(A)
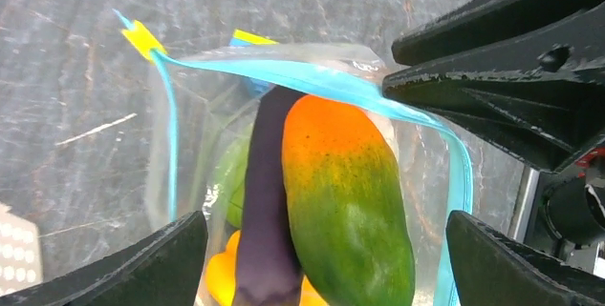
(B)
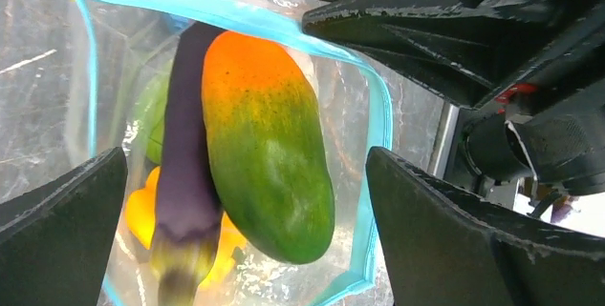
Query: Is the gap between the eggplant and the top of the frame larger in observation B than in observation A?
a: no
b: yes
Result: a
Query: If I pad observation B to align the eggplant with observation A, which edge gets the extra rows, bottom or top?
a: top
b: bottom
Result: a
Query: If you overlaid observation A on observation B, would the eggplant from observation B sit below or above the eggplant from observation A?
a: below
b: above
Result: b
